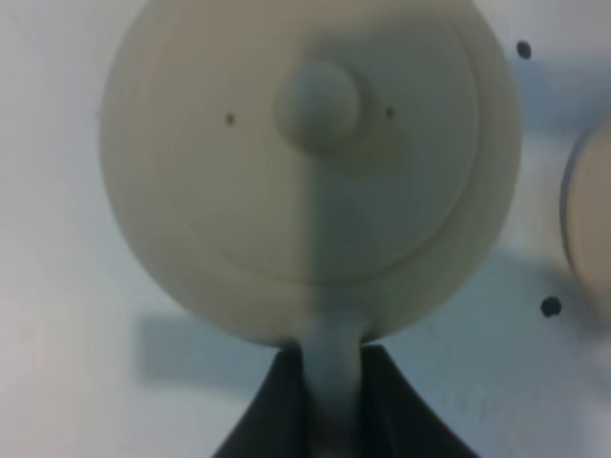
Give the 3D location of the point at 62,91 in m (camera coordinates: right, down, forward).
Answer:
(-0.081, -0.046, 0.194)

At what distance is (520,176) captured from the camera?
8.90 inches

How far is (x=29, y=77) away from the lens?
193mm

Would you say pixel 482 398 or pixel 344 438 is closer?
pixel 344 438

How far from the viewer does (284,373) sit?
0.104m

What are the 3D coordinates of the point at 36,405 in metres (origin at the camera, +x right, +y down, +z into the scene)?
(-0.089, 0.058, 0.193)

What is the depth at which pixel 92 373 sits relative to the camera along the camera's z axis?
0.638 ft

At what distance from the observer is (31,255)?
192mm

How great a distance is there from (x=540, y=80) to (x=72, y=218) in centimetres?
18.1

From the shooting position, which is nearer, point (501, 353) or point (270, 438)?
point (270, 438)

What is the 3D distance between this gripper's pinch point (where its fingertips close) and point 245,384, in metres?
0.091

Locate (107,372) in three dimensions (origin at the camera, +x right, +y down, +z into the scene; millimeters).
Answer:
(-67, 48, 195)

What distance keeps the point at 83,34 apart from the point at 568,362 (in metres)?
0.214

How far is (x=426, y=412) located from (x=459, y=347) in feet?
0.448

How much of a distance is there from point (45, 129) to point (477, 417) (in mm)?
185

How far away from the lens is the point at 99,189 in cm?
19.6

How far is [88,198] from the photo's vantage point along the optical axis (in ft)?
0.640

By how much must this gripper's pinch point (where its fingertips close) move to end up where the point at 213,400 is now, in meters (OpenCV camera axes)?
(-0.035, 0.029, 0.082)

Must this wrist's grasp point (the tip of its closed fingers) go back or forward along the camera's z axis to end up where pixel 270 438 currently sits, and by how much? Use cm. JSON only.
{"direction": "back", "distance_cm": 3.5}

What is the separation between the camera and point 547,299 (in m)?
0.227

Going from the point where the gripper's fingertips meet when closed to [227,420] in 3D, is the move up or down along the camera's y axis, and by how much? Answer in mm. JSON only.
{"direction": "down", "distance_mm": 36}

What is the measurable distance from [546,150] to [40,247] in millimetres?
188

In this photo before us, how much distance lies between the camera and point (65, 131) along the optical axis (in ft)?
0.637

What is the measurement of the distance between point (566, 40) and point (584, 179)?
0.056 metres
